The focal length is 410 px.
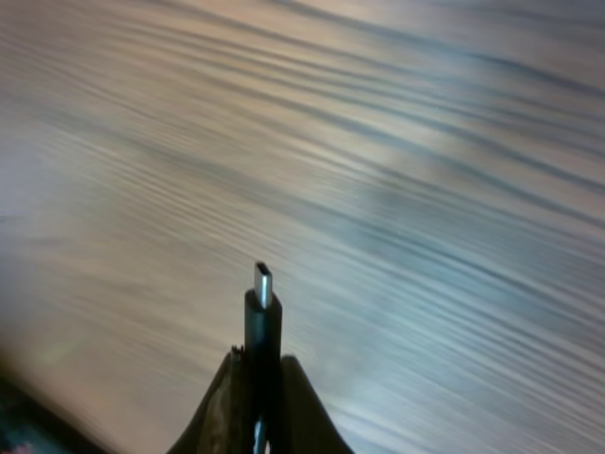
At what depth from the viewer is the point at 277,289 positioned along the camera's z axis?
18.7 centimetres

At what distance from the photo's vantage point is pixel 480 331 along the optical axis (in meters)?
0.154

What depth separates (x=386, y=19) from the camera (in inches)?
4.91

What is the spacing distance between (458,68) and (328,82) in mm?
41

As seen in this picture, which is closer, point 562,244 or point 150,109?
point 562,244

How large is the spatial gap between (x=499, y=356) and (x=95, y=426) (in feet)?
1.121

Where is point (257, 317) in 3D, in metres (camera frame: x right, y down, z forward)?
(-0.010, 0.019, 0.087)

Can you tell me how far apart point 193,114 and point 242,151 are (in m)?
0.027

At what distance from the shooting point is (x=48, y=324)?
0.994ft

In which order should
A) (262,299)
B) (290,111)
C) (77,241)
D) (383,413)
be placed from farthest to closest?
(77,241)
(383,413)
(290,111)
(262,299)

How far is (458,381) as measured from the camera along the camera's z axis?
167 mm

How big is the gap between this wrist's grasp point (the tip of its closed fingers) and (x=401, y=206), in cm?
7.9

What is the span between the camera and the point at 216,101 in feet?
0.526

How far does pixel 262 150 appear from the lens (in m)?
0.161

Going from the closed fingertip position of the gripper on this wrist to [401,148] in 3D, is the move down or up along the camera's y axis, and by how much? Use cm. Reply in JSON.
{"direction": "up", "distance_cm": 6.1}

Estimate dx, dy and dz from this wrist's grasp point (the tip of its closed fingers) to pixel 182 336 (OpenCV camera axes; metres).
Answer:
(-0.063, 0.029, 0.138)

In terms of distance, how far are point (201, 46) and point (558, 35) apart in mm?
115

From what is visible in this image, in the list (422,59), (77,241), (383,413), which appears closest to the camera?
(422,59)

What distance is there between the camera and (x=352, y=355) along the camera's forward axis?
0.185 meters

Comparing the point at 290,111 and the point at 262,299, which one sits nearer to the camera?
the point at 262,299

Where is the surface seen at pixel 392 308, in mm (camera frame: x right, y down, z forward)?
(35, 32, 166)

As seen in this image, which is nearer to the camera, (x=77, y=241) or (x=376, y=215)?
(x=376, y=215)

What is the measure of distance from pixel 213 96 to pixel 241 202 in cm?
4.5

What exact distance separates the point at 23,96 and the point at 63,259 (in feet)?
0.337

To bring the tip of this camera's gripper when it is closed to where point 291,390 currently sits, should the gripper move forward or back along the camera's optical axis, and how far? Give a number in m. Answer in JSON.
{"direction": "back", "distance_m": 0.021}

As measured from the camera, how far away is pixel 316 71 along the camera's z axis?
13.9 centimetres

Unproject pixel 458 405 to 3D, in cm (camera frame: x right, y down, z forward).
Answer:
(6.3, 7.3, 17.2)
